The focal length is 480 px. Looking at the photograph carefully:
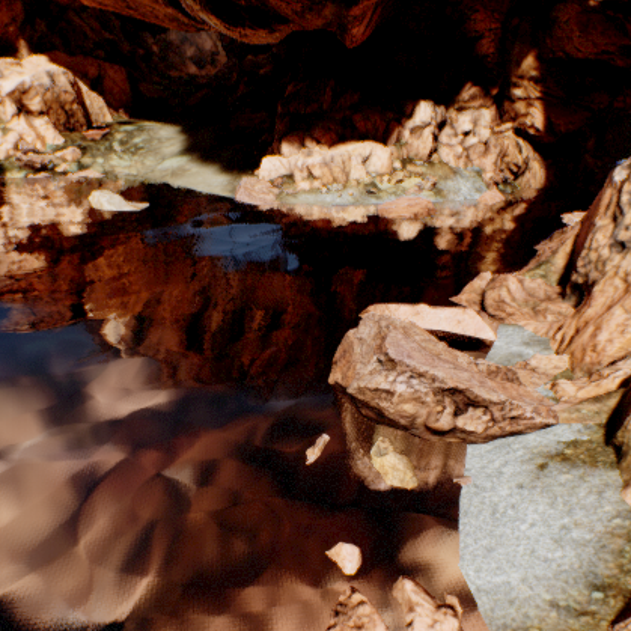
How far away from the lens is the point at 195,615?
7.28m

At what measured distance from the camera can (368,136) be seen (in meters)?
42.2

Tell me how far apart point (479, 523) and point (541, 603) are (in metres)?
1.87

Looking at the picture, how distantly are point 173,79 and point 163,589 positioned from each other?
242 feet

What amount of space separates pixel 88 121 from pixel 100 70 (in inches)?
298

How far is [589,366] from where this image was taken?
1319 centimetres

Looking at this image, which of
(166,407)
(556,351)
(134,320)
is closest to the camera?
(166,407)

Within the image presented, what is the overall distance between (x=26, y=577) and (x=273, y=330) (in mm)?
10845

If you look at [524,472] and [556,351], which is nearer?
[524,472]

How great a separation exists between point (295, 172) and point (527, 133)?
21663 millimetres

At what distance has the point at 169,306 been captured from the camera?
18.8m

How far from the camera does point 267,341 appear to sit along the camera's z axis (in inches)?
648

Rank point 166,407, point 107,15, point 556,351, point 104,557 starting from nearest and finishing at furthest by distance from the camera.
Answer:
1. point 104,557
2. point 166,407
3. point 556,351
4. point 107,15

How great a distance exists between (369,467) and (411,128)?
37.0 metres

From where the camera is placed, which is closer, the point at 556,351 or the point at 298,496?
the point at 298,496

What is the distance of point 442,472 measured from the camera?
10.8 meters

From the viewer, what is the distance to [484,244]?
28.5 m

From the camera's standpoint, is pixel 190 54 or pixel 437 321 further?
pixel 190 54

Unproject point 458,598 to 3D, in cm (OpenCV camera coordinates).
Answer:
(247, 490, 780)

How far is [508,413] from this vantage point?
11109mm

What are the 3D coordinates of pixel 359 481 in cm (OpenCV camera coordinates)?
(97, 372, 1035)

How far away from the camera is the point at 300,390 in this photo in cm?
1365

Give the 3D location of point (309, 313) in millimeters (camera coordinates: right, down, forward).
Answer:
(-242, 50, 18630)
